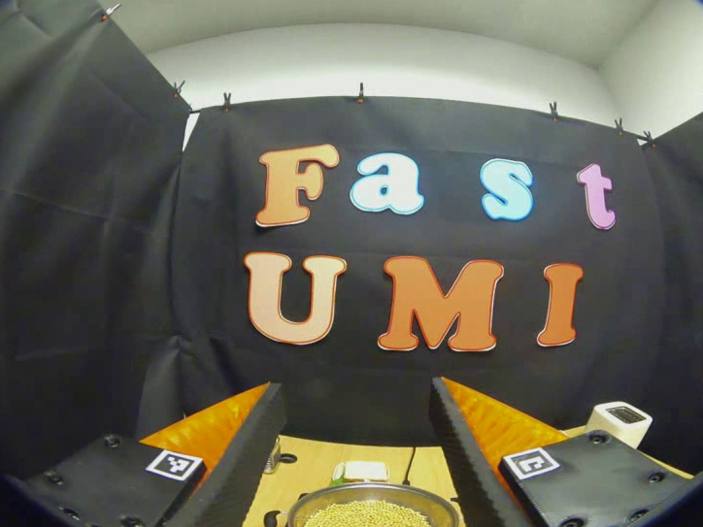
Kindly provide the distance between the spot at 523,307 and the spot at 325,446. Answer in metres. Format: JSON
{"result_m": 0.767}

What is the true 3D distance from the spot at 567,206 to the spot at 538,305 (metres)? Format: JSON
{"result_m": 0.377}

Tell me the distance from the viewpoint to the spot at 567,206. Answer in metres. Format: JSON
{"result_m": 0.810}

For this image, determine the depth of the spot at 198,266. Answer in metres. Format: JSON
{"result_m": 0.935}

